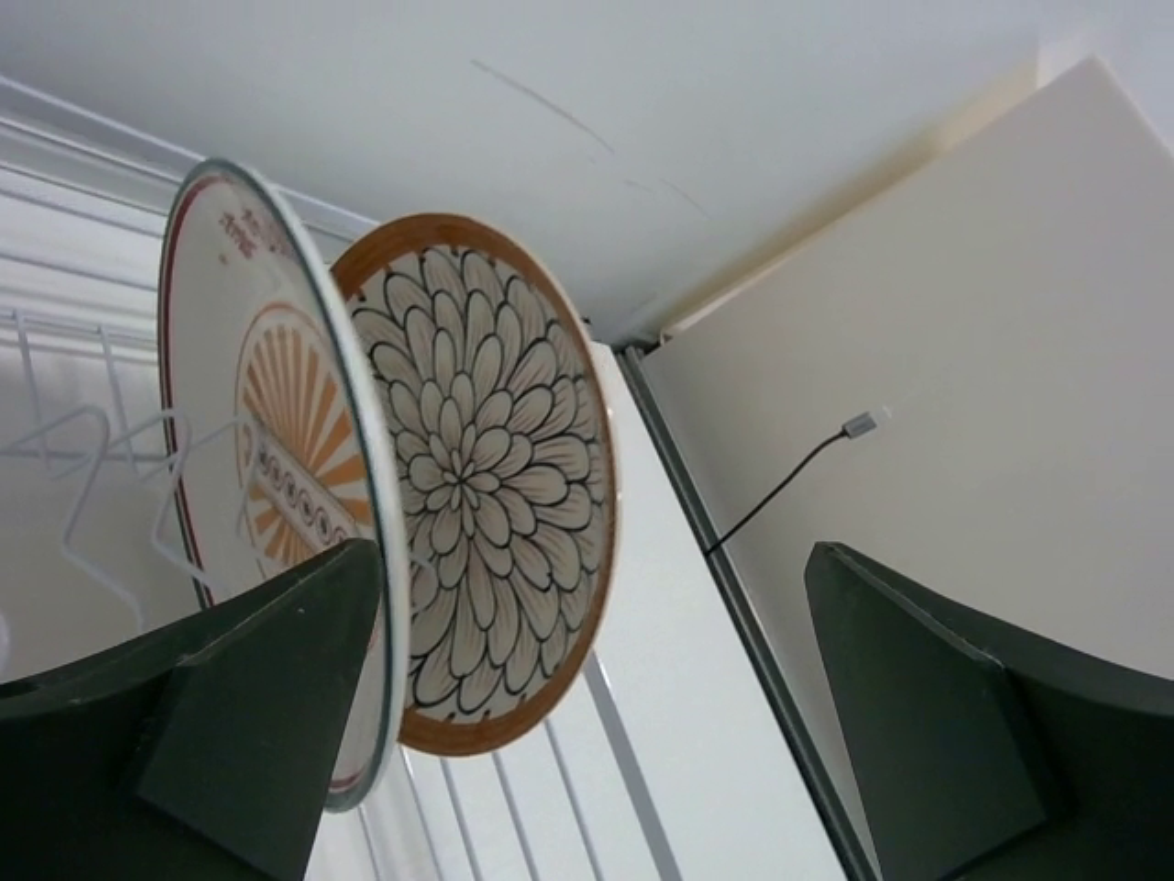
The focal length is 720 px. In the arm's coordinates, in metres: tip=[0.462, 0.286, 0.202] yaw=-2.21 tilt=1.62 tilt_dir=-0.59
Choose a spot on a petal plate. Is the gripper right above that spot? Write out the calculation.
Petal plate: at (487, 478)
Spot straight below the gripper: (142, 815)
Error right in the picture ≈ 0.039 m
Error up in the picture ≈ 0.110 m
Picture right, in the arm's axes = (cos(yaw), sin(yaw)) = (cos(-2.21), sin(-2.21)) = (-0.597, -0.803)
Picture up, in the arm's axes = (-sin(yaw), cos(yaw)) = (0.803, -0.597)
Move = error right · picture right + error up · picture up = 0.039 · (-0.597, -0.803) + 0.110 · (0.803, -0.597) = (0.065, -0.097) m
New position = tip + move = (0.462, 0.286) + (0.065, -0.097) = (0.527, 0.189) m
Distance to move = √(0.065² + (-0.097)²) = 0.117 m
Lined up (within 0.02 m)? 0.117 ≥ 0.02, so no
